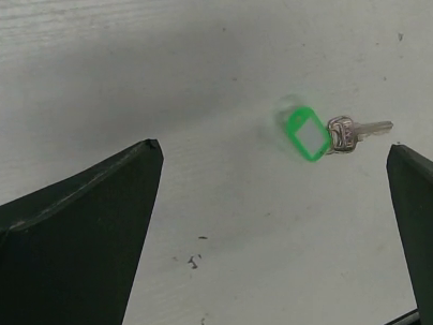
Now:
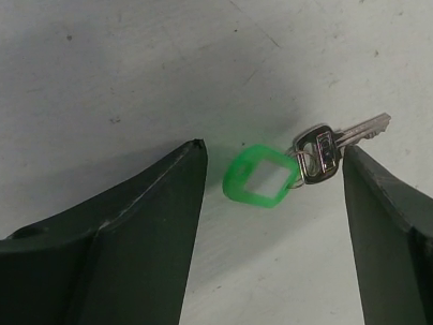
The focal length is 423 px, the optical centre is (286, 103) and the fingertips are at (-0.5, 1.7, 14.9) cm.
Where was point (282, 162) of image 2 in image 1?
[321, 128]
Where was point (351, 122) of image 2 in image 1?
[366, 120]
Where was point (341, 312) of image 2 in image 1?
[350, 276]
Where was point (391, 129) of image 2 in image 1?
[393, 134]
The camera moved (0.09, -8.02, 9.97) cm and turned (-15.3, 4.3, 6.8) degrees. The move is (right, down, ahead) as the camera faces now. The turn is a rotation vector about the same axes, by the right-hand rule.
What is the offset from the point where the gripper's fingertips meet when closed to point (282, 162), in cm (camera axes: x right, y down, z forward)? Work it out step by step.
Match in image 1: (321, 128)
Lens distortion: small
Without the rotation = (321, 128) rotated by (15.3, -4.3, -6.8) degrees = (285, 12)
Shift in y = 12 − 162 = -150 px
Pixels from centre = 12 − 103 = -91 px
Depth = (focal length × move down − pixels from centre × move ahead) / shift = (423 × (-8.02) − (-91) × 9.97) / (-150) = (-3392.46 − (-907.27)) / (-150) = -2485.19 / (-150) = 16.6 cm
Right of the camera = (x − centre x) × depth / focal length = (282 − 286) × 16.6 / 423 = -0.2 cm
Down from the camera = (y − centre y) × depth / focal length = (162 − 103) × 16.6 / 423 = 2.3 cm
From the fingertips = (right, down, depth) − fingertips = (-0.2, 2.3, 16.6) − (-0.5, 1.7, 14.9) = (0.3, 0.6, 1.7) cm
Would closing now pinch that exact spot? maybe
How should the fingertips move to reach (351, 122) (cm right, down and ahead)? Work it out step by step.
Match in image 1: (366, 120)
Lens distortion: small
Without the rotation = (366, 120) rotated by (15.3, -4.3, -6.8) degrees = (330, -2)
Shift in y = -2 − 122 = -124 px
Pixels from centre = -2 − 103 = -105 px
Depth = (focal length × move down − pixels from centre × move ahead) / shift = (423 × (-8.02) − (-105) × 9.97) / (-124) = (-3392.46 − (-1046.85)) / (-124) = -2345.61 / (-124) = 18.9 cm
Right of the camera = (x − centre x) × depth / focal length = (351 − 286) × 18.9 / 423 = 2.9 cm
Down from the camera = (y − centre y) × depth / focal length = (122 − 103) × 18.9 / 423 = 0.8 cm
From the fingertips = (right, down, depth) − fingertips = (2.9, 0.8, 18.9) − (-0.5, 1.7, 14.9) = (3.4, -0.9, 4.0) cm
Would closing now pinch that exact spot? no
